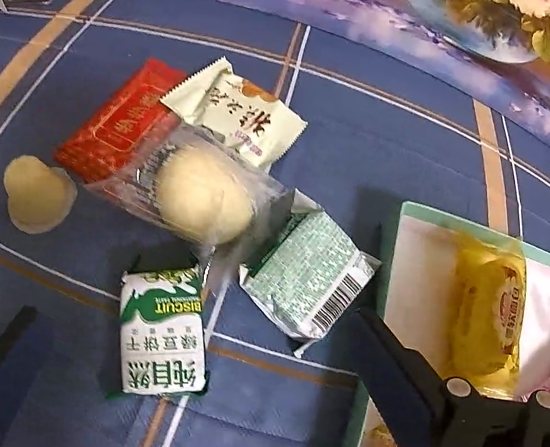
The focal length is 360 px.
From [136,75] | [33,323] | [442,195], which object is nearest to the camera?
[33,323]

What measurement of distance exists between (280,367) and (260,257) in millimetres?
63

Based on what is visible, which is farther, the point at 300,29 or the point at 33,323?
the point at 300,29

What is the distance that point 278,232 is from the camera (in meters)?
0.195

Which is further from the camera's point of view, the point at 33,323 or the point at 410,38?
the point at 410,38

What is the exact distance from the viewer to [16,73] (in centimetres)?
23.3

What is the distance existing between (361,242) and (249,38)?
0.203 m

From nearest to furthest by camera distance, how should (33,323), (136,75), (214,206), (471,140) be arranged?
(33,323) → (214,206) → (136,75) → (471,140)

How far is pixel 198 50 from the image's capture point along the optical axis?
0.908 feet

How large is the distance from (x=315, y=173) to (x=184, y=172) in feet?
0.326

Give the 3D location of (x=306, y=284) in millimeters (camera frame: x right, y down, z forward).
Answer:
(17, 31, 183)

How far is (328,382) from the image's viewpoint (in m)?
0.193

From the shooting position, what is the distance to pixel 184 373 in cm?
15.7

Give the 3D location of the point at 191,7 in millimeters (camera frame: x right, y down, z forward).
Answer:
(-73, -212, 303)

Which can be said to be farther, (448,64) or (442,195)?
(448,64)

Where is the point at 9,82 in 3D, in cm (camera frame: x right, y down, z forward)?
(-21.9, -12.1, 22.7)

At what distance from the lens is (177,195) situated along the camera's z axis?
0.178 m

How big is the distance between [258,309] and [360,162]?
13.0 cm

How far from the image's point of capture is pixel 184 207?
0.178m

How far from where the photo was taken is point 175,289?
171 millimetres

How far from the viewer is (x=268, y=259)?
0.181 metres

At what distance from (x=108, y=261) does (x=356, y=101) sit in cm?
22.6

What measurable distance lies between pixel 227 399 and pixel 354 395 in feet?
0.242
